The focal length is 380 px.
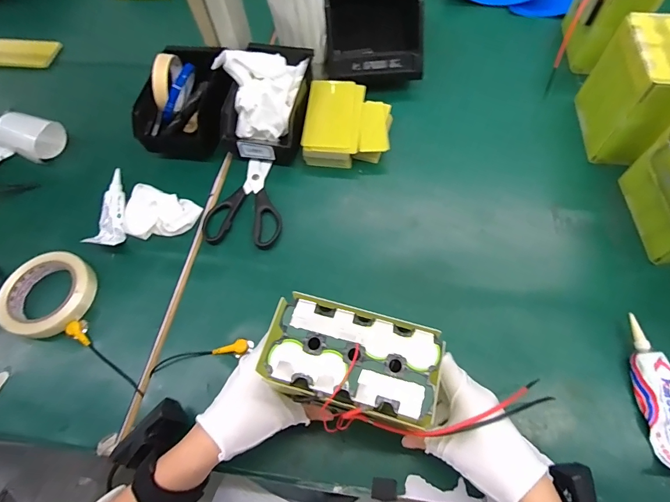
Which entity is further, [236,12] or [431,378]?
[236,12]

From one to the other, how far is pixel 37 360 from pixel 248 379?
313 millimetres

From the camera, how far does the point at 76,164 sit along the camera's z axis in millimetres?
710

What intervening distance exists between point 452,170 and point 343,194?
16.9 cm

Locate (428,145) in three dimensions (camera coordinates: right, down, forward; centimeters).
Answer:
(15.0, -16.8, 58.9)

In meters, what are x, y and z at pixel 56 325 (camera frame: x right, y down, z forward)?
(-0.343, 0.092, 0.487)

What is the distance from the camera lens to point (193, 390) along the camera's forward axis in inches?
17.47

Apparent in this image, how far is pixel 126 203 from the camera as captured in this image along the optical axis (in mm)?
567

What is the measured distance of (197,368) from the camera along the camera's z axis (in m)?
0.453

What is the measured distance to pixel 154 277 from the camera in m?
0.523

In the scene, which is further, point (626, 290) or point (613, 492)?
point (626, 290)

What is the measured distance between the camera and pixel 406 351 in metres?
0.307

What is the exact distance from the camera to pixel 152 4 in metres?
0.870

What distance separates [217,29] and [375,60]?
0.809ft

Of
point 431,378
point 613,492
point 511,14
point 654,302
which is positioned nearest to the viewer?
point 431,378

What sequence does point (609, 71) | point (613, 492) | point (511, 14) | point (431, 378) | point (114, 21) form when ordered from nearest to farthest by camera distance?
point (431, 378)
point (613, 492)
point (609, 71)
point (511, 14)
point (114, 21)

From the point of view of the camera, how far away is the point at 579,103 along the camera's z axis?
1.972 ft

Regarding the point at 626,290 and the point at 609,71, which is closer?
the point at 626,290

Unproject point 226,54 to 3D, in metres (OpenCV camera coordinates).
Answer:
(-0.155, -0.283, 0.553)

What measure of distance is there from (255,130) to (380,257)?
0.920 ft

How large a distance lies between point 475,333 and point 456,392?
0.388ft

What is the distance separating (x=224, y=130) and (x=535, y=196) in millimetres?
462

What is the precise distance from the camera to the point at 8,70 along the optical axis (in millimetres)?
791
